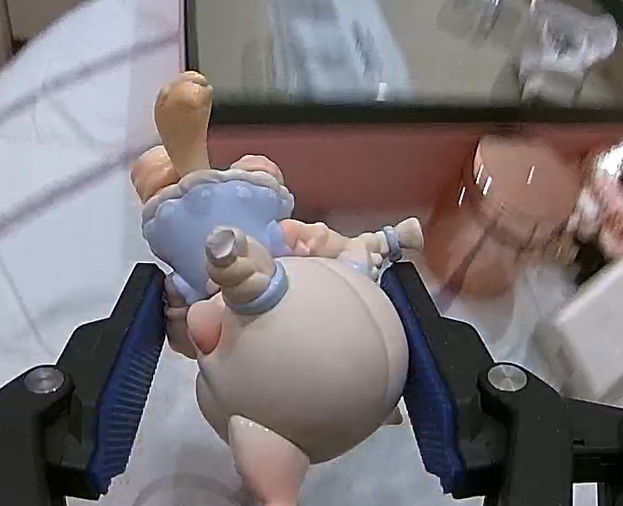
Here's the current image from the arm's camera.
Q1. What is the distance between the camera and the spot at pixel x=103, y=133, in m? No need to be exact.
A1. 0.22 m

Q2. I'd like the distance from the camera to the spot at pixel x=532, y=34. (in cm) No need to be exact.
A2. 26 cm

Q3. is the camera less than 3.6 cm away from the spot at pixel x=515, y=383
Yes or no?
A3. No

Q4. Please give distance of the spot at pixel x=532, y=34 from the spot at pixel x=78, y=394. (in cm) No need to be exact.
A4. 28 cm

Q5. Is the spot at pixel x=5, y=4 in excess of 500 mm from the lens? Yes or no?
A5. Yes

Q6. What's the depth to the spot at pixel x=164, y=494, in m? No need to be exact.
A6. 0.15 m

